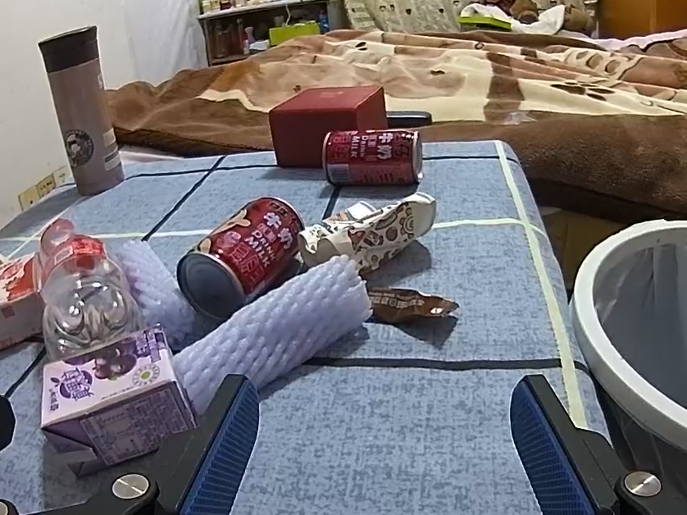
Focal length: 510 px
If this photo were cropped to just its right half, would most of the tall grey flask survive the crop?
No
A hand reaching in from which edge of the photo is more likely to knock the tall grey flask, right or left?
Left
